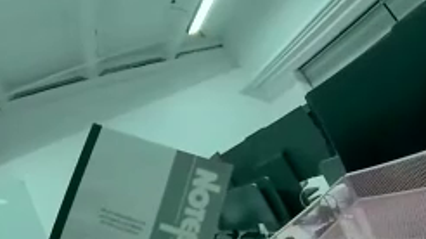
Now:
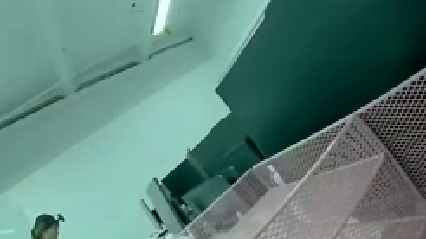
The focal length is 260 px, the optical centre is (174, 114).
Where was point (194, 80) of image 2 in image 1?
[217, 87]
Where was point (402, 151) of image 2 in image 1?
out of view
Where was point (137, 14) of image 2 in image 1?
[175, 11]
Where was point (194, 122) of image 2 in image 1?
[210, 128]
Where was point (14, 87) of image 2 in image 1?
[40, 59]
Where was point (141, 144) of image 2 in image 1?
[154, 140]
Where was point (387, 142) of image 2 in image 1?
out of view
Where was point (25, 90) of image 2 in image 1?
[49, 65]
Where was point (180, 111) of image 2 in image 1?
[199, 115]
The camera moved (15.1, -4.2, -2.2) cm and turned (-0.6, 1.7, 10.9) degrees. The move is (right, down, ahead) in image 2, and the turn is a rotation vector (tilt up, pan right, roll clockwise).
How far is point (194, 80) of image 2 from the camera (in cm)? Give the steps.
Match in image 1: (217, 87)
Lens distortion: small
Without the rotation = (217, 87) rotated by (0.6, -1.7, -10.9) degrees = (203, 77)
Disparity in x = 203 − 194 = 9 px, too small to triangulate
Depth by eye ≈ 427.0 cm
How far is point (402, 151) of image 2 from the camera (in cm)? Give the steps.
Match in image 1: out of view, so can't triangulate
Depth by eye ≈ 18.5 cm
